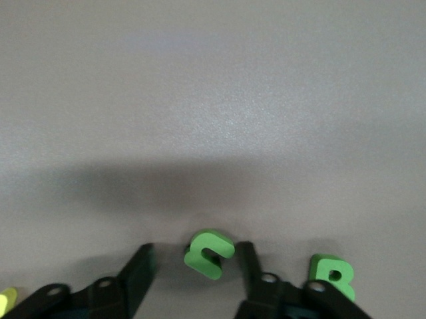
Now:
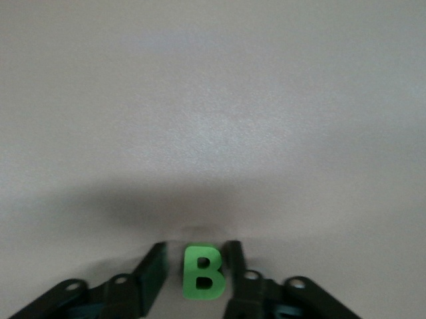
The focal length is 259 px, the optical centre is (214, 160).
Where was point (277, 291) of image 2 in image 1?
on the gripper
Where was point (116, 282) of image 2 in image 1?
on the gripper
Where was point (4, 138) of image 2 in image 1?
[136, 145]
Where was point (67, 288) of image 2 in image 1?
on the gripper
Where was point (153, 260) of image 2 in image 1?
on the gripper
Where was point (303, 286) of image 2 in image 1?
on the gripper
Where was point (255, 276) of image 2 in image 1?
on the gripper
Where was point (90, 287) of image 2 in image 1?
on the gripper
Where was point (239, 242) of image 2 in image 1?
on the gripper
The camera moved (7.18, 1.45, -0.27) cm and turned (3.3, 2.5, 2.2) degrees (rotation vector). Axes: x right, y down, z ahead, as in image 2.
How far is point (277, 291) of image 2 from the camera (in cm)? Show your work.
In image 1: it moves with the camera, so can't triangulate
Depth ≈ 11.1 cm
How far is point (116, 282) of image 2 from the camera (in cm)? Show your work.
In image 1: it moves with the camera, so can't triangulate
Depth ≈ 11.5 cm
